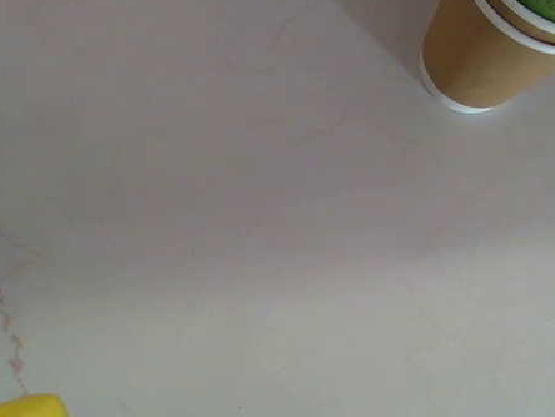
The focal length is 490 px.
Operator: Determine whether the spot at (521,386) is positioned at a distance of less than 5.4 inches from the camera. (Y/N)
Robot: N.
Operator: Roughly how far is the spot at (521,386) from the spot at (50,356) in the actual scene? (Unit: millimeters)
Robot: I'd say 254 millimeters.
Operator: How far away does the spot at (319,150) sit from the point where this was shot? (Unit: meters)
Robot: 0.288 meters or so.
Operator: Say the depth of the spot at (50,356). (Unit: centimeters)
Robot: 25.1 centimeters.
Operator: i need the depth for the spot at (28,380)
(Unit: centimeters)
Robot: Looks like 24.7 centimeters.
